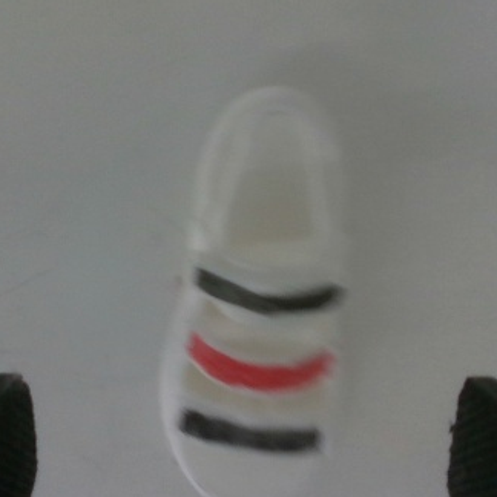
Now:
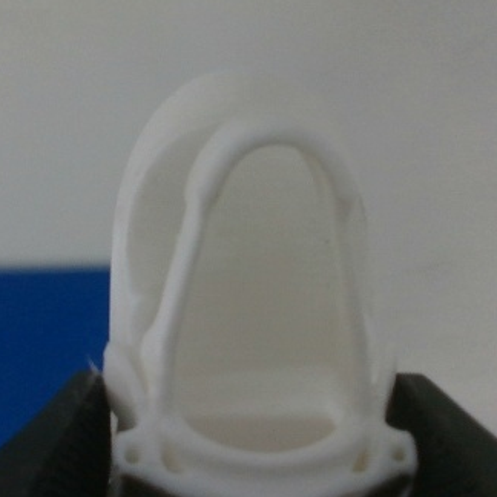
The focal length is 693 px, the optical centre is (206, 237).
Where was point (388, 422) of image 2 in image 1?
on the gripper
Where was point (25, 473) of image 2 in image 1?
on the gripper
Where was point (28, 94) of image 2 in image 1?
out of view
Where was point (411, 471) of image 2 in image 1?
on the gripper
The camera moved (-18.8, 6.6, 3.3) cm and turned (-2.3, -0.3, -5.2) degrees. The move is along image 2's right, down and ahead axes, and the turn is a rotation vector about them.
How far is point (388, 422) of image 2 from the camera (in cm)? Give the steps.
Same point in image 1: it moves with the camera, so can't triangulate
Depth by eye: about 11.4 cm
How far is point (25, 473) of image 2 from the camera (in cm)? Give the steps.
Same point in image 1: it moves with the camera, so can't triangulate
Depth by eye: about 8.1 cm
